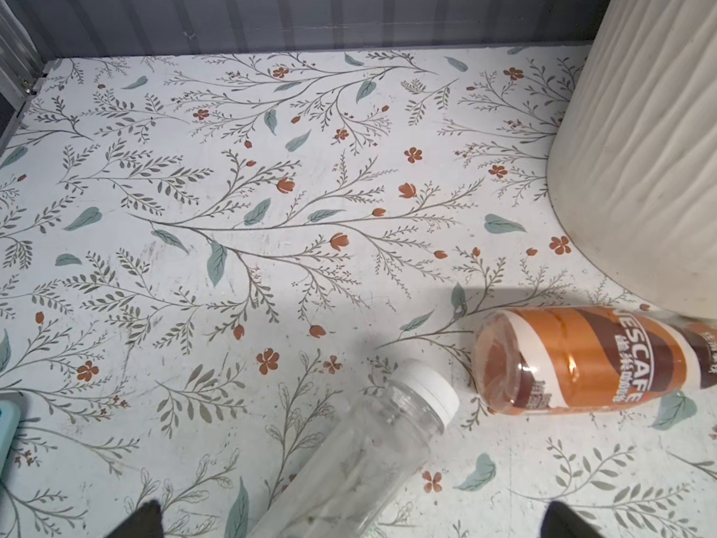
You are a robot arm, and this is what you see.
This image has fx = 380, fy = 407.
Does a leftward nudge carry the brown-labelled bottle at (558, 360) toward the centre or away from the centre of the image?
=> Toward the centre.
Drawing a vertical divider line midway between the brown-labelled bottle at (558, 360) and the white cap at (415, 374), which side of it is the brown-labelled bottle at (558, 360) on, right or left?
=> Right.
